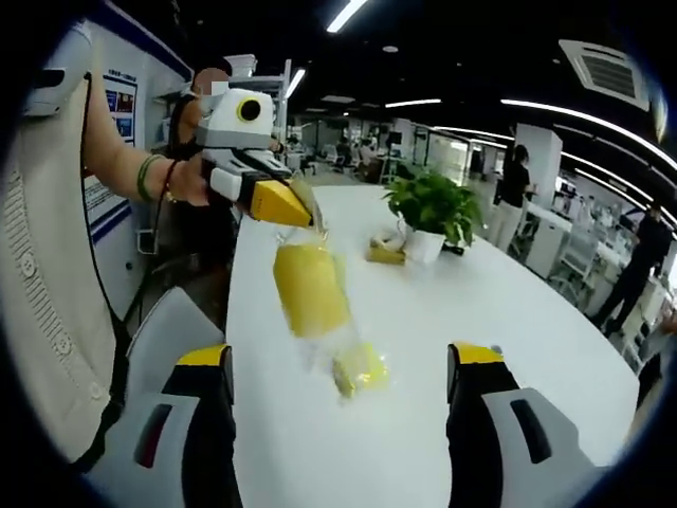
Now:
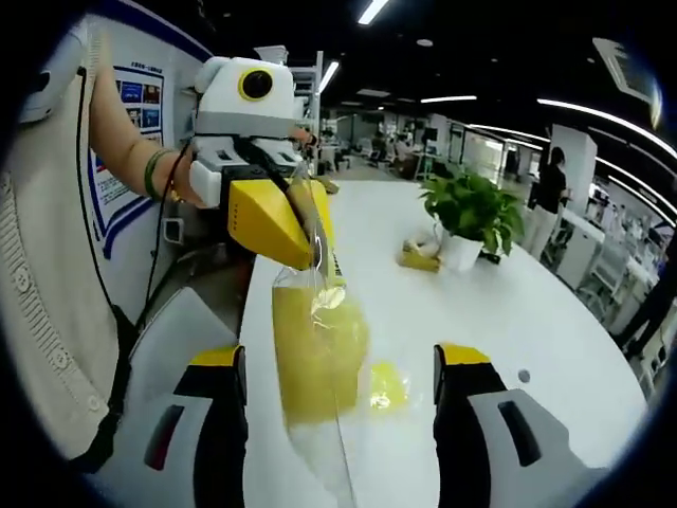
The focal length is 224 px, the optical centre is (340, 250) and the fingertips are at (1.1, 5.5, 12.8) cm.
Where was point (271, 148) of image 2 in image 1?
[260, 157]
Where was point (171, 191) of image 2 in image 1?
[167, 192]
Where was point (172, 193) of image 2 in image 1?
[168, 194]
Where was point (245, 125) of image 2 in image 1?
[241, 140]
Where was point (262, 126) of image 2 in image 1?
[252, 141]
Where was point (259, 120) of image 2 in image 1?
[250, 136]
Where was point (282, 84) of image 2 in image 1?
[267, 108]
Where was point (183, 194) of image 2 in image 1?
[179, 195]
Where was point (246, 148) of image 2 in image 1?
[245, 158]
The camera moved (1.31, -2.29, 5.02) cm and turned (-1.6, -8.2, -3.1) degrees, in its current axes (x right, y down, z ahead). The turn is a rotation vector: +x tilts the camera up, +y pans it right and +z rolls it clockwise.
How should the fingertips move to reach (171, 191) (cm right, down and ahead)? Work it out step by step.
Match in image 1: (167, 192)
Lens distortion: significant, but it mostly cancels in the depth
Without the rotation = (167, 192) rotated by (1.6, 8.2, 3.1) degrees = (215, 183)
Shift in x = 215 − 171 = 44 px
Pixels from centre = 215 − 340 = -125 px
Depth = (focal length × move right − pixels from centre × move ahead) ÷ shift = (224 × 1.31 − (-125) × 5.02) ÷ 44 = (293.44 − (-627.5)) ÷ 44 = 920.94 ÷ 44 = 20.9 cm
Right of the camera ≈ -20.6 cm
Down from the camera ≈ -7.2 cm
Offset = (right, down, depth) − fingertips = (-20.6, -7.2, 20.9) − (1.1, 5.5, 12.8) = (-21.7, -12.7, 8.1) cm
Between the fingers? no
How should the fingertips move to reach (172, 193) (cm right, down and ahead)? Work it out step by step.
Match in image 1: (168, 194)
Lens distortion: significant, but it mostly cancels in the depth
Without the rotation = (168, 194) rotated by (1.6, 8.2, 3.1) degrees = (216, 185)
Shift in x = 216 − 172 = 44 px
Pixels from centre = 216 − 340 = -124 px
Depth = (focal length × move right − pixels from centre × move ahead) ÷ shift = (224 × 1.31 − (-124) × 5.02) ÷ 44 = (293.44 − (-622.48)) ÷ 44 = 915.92 ÷ 44 = 20.8 cm
Right of the camera ≈ -20.3 cm
Down from the camera ≈ -6.9 cm
Offset = (right, down, depth) − fingertips = (-20.3, -6.9, 20.8) − (1.1, 5.5, 12.8) = (-21.4, -12.4, 8.0) cm
Between the fingers? no
